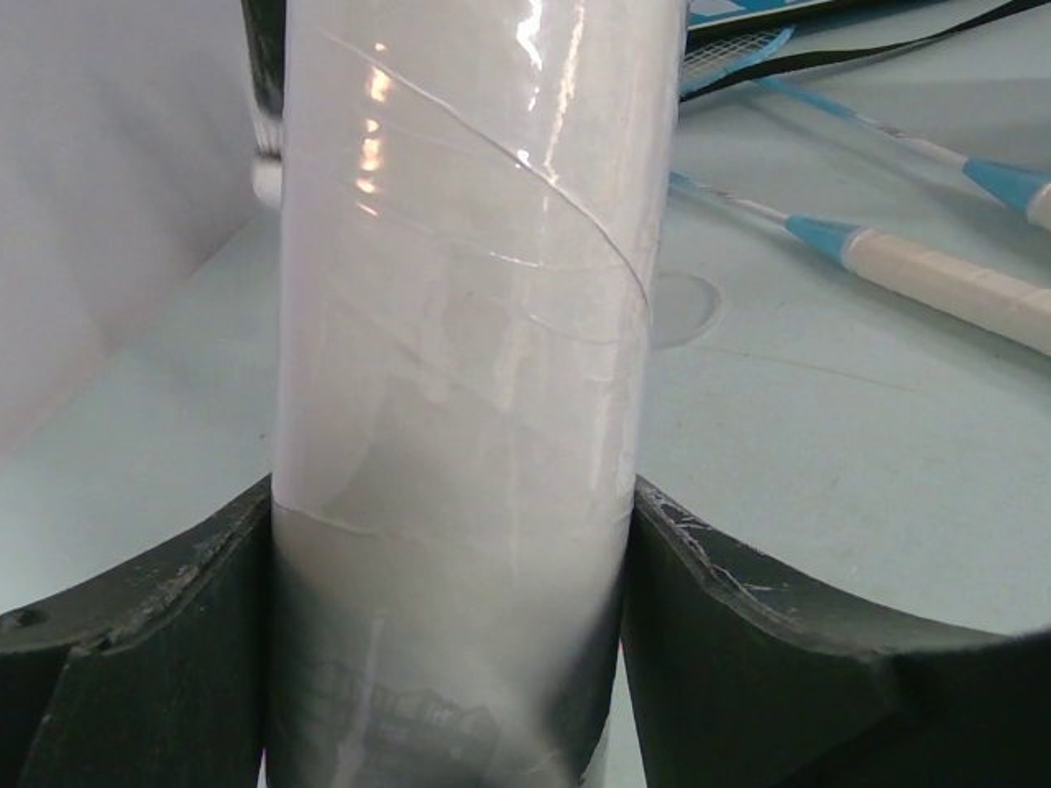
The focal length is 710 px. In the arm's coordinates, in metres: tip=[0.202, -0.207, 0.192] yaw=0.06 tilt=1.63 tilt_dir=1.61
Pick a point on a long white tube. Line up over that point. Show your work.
Long white tube: at (480, 110)
Going straight down, the gripper lands at: (632, 743)
Gap right in the image ~ 0.033 m, after correcting for the viewing angle (in raw pixels, the point is left of the landing spot)
Gap up in the image ~ -0.005 m, after correcting for the viewing angle (in raw pixels, the point is above the landing spot)
Image right, in the arm's axes = (cos(yaw), sin(yaw)) = (cos(0.06), sin(0.06)) = (0.998, 0.060)
Image up, in the arm's axes = (-sin(yaw), cos(yaw)) = (-0.060, 0.998)
Move = gap right * image right + gap up * image up = 0.033 * (0.998, 0.060) + (-0.005) * (-0.060, 0.998) = (0.033, -0.003) m
Goal = tip + move = (0.202, -0.207) + (0.033, -0.003) = (0.235, -0.210) m
Length of the move = sqrt(0.033**2 + (-0.003)**2) = 0.033 m
Already lined up (within 0.02 m)? 0.033 >= 0.02, so no
